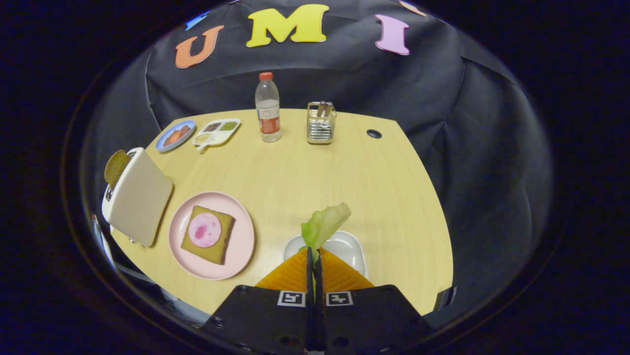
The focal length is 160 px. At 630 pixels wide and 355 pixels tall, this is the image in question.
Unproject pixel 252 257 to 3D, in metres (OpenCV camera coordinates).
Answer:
(-0.118, 0.156, 0.230)

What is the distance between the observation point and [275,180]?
1.158 ft

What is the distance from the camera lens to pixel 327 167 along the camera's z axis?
0.396 meters

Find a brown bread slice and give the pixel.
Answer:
(116, 167)

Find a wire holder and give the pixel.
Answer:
[322, 123]

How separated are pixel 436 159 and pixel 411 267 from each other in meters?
0.761

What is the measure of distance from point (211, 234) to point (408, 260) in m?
0.380

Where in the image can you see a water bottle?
(267, 108)

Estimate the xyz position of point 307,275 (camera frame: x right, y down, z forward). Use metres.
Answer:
(-0.008, 0.074, 0.089)

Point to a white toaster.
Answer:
[138,197]

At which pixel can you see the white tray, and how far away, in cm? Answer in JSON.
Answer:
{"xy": [352, 247], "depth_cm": 26.0}

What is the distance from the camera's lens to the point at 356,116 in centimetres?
61.8

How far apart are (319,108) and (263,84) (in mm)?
157

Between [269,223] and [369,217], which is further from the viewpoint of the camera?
[369,217]

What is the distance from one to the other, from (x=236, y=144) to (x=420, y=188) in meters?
0.564

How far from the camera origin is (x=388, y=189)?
1.202 ft

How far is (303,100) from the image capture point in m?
0.667

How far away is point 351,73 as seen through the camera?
1.792 ft

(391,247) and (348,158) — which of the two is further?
(348,158)

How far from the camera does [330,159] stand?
0.416 meters

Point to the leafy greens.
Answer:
[325,224]

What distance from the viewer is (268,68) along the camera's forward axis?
500 millimetres

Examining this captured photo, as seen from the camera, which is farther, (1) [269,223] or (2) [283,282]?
(1) [269,223]
